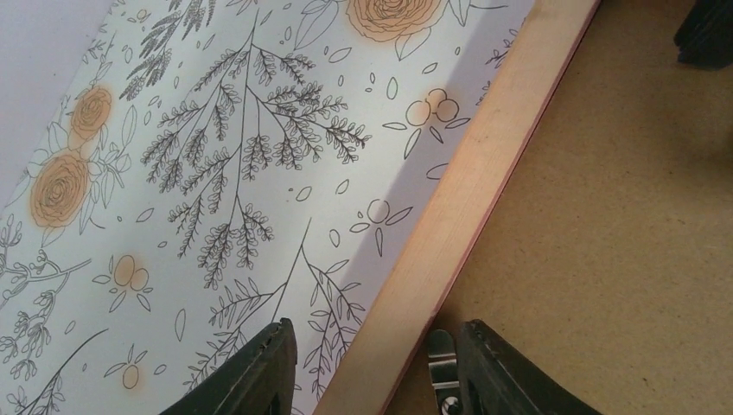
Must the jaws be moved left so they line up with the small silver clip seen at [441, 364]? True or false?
False
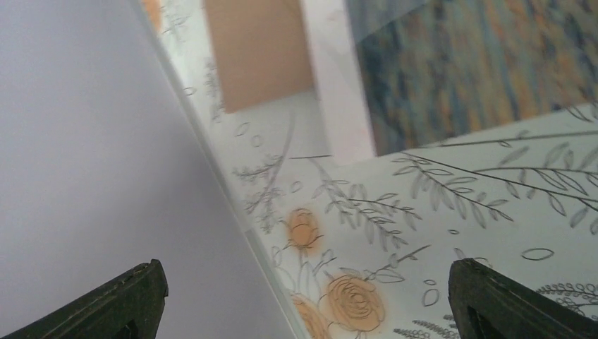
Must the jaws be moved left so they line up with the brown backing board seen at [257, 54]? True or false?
True
